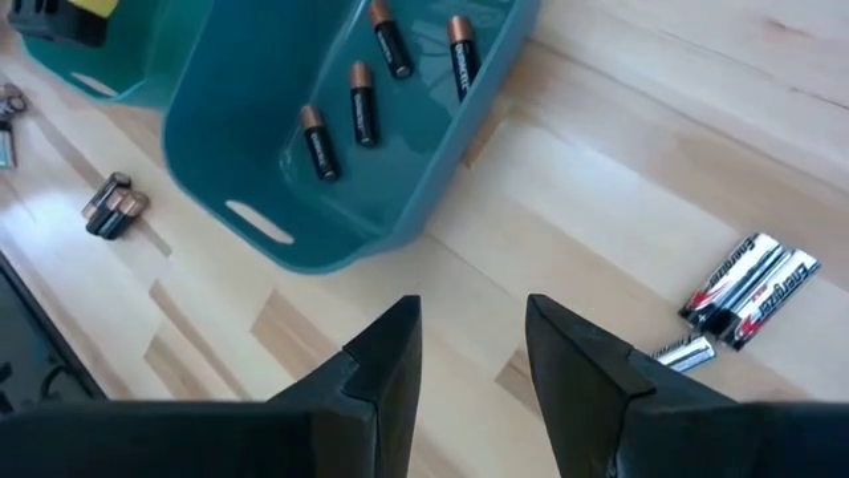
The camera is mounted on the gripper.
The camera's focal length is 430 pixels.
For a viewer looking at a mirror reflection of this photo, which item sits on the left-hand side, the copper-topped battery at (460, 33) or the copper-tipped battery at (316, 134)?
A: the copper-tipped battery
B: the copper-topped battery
B: the copper-topped battery
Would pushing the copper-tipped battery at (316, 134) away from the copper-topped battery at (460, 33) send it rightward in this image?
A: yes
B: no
B: no
